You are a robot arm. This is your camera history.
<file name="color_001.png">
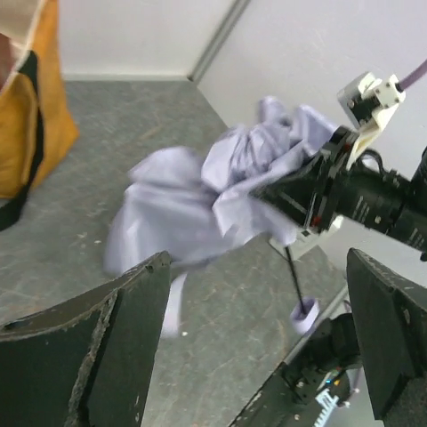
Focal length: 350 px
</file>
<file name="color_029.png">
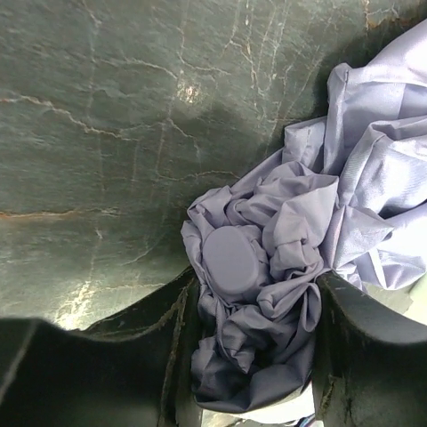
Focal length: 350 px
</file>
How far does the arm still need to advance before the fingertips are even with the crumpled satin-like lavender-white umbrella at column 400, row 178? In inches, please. 0.6
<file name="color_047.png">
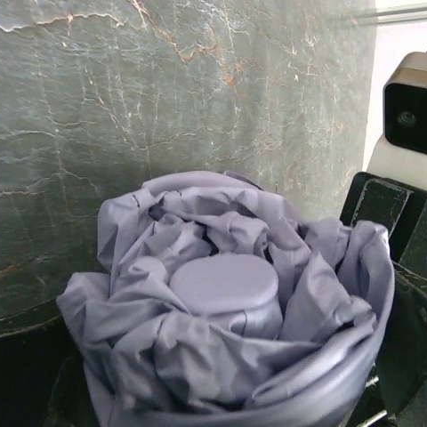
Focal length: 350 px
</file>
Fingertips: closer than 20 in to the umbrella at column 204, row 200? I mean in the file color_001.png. Yes
